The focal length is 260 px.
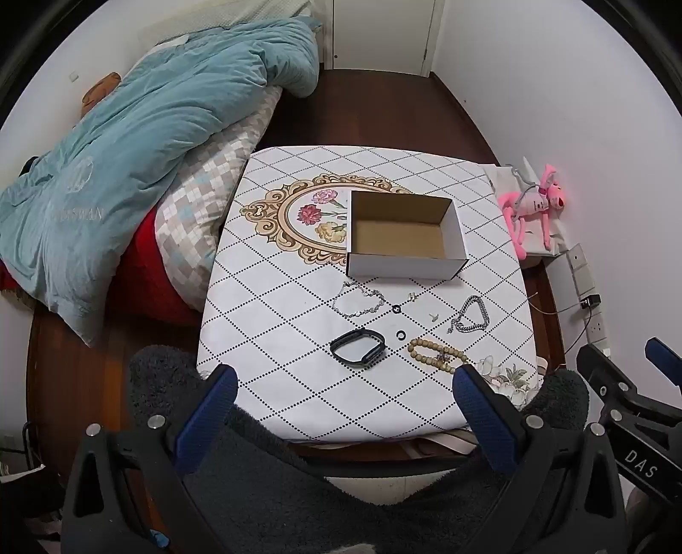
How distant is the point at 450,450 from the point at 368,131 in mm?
1479

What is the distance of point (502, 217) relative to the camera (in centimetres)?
48.1

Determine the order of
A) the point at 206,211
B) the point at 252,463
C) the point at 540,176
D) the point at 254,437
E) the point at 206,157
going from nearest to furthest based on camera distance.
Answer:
the point at 252,463 < the point at 254,437 < the point at 206,211 < the point at 206,157 < the point at 540,176

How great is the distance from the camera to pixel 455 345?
374 mm

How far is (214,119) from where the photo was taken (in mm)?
446

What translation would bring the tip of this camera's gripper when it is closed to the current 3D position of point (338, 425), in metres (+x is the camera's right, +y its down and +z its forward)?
(-0.006, 0.152, 0.195)

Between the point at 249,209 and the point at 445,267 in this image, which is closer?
the point at 445,267

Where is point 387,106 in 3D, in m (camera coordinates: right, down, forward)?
(0.292, -1.227, 1.420)

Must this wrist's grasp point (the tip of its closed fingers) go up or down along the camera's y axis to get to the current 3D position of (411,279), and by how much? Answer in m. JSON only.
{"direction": "up", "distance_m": 0.052}

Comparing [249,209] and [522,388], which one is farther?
[249,209]

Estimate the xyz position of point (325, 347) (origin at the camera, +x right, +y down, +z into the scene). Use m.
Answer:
(-0.027, 0.084, 0.369)

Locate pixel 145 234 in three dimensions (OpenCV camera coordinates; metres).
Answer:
(-0.377, -0.105, 0.385)

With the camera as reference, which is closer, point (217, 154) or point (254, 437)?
point (254, 437)

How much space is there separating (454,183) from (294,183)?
0.347 metres

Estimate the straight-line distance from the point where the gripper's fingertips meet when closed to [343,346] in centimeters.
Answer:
24.5

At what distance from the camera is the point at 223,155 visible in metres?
0.506

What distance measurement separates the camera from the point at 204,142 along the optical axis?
1.669 feet

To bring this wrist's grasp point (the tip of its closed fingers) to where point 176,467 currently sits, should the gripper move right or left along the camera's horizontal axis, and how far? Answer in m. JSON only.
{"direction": "left", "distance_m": 0.051}

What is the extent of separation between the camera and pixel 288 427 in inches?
12.67

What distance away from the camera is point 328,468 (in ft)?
1.079

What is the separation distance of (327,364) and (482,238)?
1.224ft

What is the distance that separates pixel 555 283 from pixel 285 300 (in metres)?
1.014

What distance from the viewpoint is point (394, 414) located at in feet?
1.095

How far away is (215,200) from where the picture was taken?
1.547ft

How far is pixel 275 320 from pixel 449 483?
0.352 m

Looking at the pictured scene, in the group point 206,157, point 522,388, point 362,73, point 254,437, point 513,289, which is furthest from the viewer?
point 362,73

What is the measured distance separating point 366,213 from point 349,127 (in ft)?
3.808
